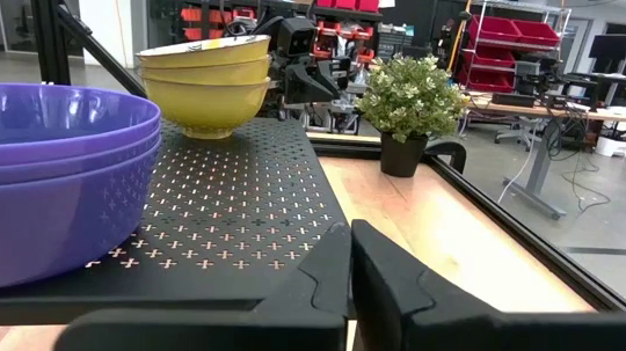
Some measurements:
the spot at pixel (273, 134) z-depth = 37.7 centimeters
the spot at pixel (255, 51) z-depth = 32.0 centimeters
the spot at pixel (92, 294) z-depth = 14.0 centimeters
